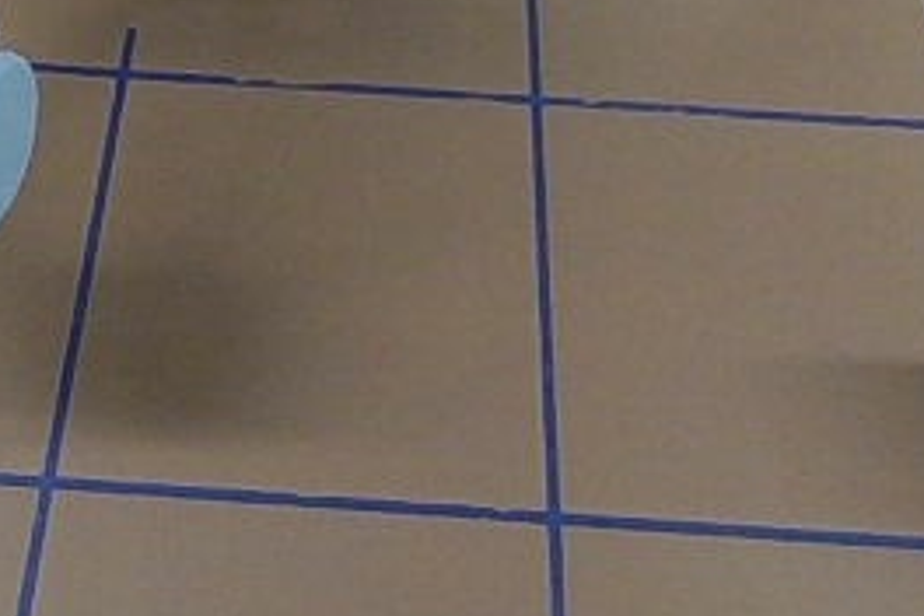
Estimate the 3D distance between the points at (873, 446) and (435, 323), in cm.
36.3
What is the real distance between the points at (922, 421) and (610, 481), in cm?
26.6
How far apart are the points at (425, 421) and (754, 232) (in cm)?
35.3
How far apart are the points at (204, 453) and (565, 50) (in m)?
0.531
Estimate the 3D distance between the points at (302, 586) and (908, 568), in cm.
46.0
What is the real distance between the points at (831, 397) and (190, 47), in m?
0.656
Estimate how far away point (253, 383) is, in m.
1.066
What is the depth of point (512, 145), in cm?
120.9
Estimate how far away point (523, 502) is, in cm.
101.3
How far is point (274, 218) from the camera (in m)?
1.159
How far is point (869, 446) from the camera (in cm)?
104.3
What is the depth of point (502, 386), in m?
1.071
